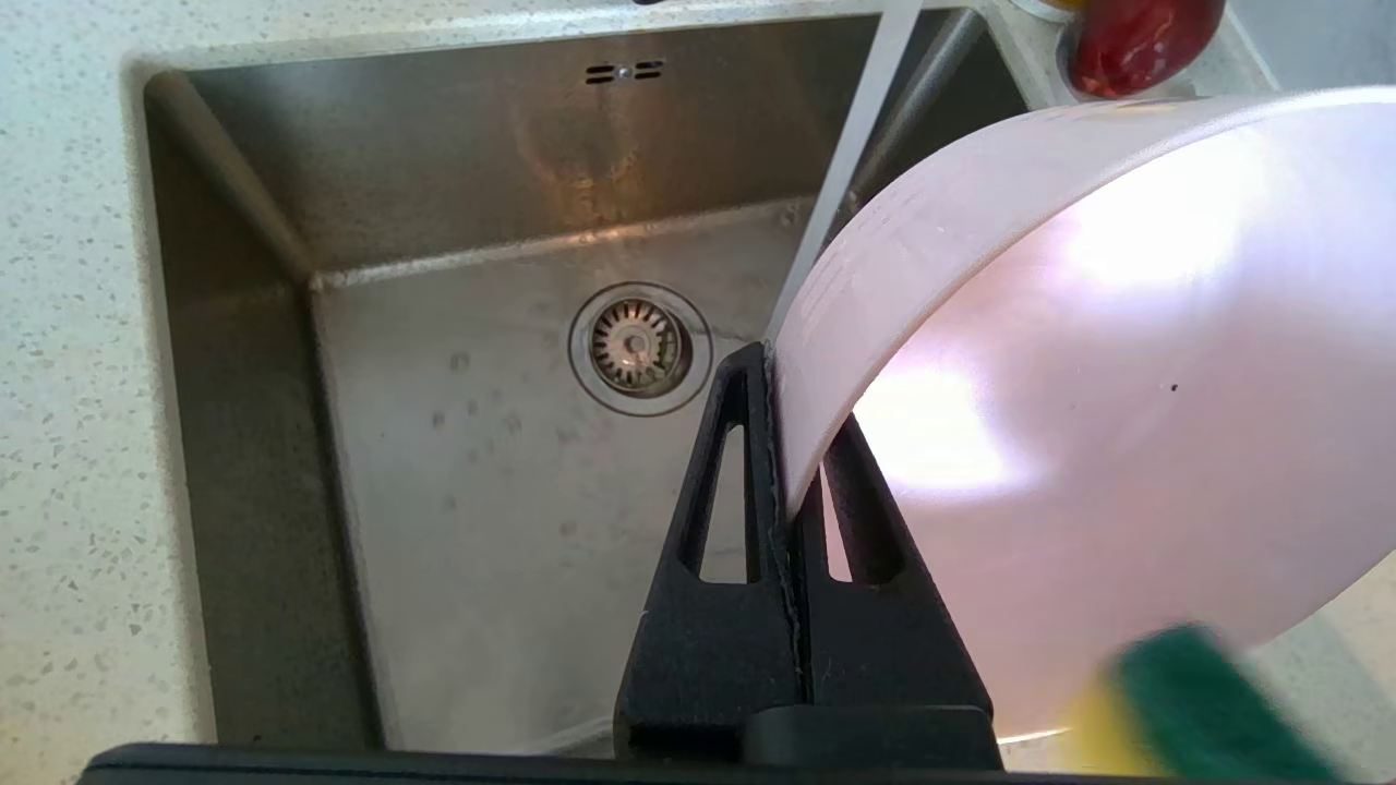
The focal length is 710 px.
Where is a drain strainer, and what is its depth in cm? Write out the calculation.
Position in the image: (641, 341)
Edges: (569, 349), (711, 349)
Span in the image = 711 - 569 = 142 px
Real span: about 11.6 cm
Distance = focal length * real span / span in the image = 710 * 11.6 / 142 = 58.0 cm
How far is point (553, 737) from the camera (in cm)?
47.0
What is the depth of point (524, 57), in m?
0.42
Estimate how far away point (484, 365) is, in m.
0.56
